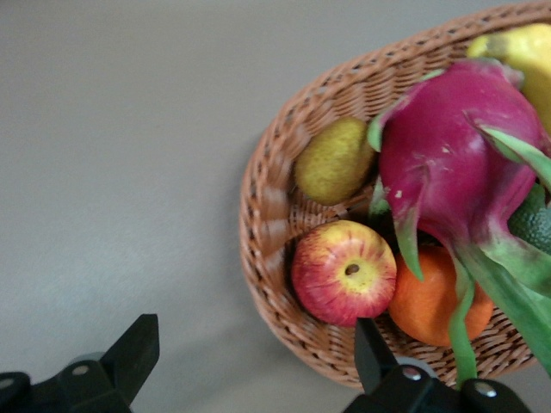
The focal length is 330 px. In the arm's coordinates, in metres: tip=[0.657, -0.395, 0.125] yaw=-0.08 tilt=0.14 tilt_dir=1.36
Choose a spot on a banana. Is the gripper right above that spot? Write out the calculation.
Banana: at (523, 47)
Where the gripper would land: (261, 306)
Error right in the picture ≈ 0.192 m
Error up in the picture ≈ 0.180 m
Picture right, in the arm's axes = (cos(yaw), sin(yaw)) = (cos(-0.08), sin(-0.08)) = (0.997, -0.080)
Picture up, in the arm's axes = (-sin(yaw), cos(yaw)) = (0.080, 0.997)
Move = error right × picture right + error up × picture up = 0.192 × (0.997, -0.080) + 0.180 × (0.080, 0.997) = (0.206, 0.164) m
Goal = tip + move = (0.657, -0.395) + (0.206, 0.164) = (0.863, -0.231) m
Length of the move = √(0.206² + 0.164²) = 0.263 m
Lined up (within 0.02 m)? 0.263 ≥ 0.02, so no
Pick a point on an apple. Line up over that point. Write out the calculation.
Apple: at (343, 266)
Where the gripper would land: (261, 306)
Error right in the picture ≈ 0.053 m
Error up in the picture ≈ 0.028 m
Picture right, in the arm's axes = (cos(yaw), sin(yaw)) = (cos(-0.08), sin(-0.08)) = (0.997, -0.080)
Picture up, in the arm's axes = (-sin(yaw), cos(yaw)) = (0.080, 0.997)
Move = error right × picture right + error up × picture up = 0.053 × (0.997, -0.080) + 0.028 × (0.080, 0.997) = (0.055, 0.024) m
Goal = tip + move = (0.657, -0.395) + (0.055, 0.024) = (0.712, -0.371) m
Length of the move = √(0.055² + 0.024²) = 0.060 m
Lined up before the move (within 0.02 m)? 0.060 ≥ 0.02, so no
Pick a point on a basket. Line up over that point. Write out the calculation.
Basket: at (276, 214)
Where the gripper would land: (261, 306)
Error right in the picture ≈ 0.011 m
Error up in the picture ≈ 0.063 m
Picture right, in the arm's axes = (cos(yaw), sin(yaw)) = (cos(-0.08), sin(-0.08)) = (0.997, -0.080)
Picture up, in the arm's axes = (-sin(yaw), cos(yaw)) = (0.080, 0.997)
Move = error right × picture right + error up × picture up = 0.011 × (0.997, -0.080) + 0.063 × (0.080, 0.997) = (0.016, 0.062) m
Goal = tip + move = (0.657, -0.395) + (0.016, 0.062) = (0.673, -0.333) m
Length of the move = √(0.016² + 0.062²) = 0.064 m
Lined up before the move (within 0.02 m)? 0.064 ≥ 0.02, so no
